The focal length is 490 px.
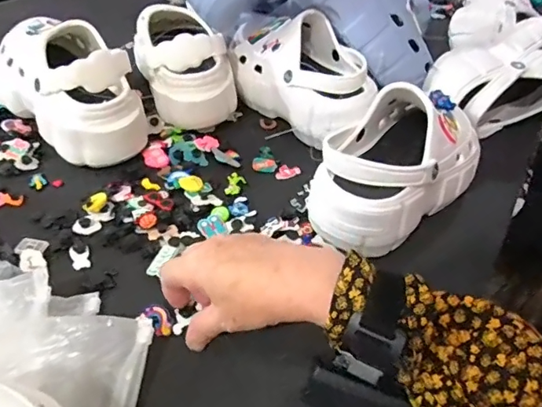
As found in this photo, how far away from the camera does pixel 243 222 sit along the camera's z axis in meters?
0.48

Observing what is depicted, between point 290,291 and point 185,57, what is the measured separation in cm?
36.7

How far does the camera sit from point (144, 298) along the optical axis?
1.332 feet

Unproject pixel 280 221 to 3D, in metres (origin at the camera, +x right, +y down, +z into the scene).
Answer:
(0.009, 0.017, 0.479)

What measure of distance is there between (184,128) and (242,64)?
12.5 cm

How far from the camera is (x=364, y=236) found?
42.2 cm

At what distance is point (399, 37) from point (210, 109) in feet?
0.80

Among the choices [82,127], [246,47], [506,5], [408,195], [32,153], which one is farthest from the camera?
[506,5]

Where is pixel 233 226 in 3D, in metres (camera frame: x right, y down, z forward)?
(-0.037, 0.023, 0.478)

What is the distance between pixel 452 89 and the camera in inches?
23.23

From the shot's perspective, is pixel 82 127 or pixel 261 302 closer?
pixel 261 302

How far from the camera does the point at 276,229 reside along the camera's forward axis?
0.47 metres

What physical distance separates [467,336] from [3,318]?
318mm

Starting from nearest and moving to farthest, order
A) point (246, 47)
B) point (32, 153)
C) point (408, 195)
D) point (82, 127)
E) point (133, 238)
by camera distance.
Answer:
1. point (408, 195)
2. point (133, 238)
3. point (82, 127)
4. point (32, 153)
5. point (246, 47)

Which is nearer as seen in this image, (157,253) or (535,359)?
(535,359)

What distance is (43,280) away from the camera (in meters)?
0.37

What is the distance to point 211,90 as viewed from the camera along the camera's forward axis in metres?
0.58

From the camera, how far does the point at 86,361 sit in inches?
13.53

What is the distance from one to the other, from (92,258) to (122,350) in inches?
4.71

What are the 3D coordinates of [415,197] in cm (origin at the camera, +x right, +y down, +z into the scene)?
(12.7, -0.5, 42.9)

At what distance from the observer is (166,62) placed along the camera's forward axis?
573 mm

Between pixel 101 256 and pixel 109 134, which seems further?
pixel 109 134

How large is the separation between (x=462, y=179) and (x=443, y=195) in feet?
0.13
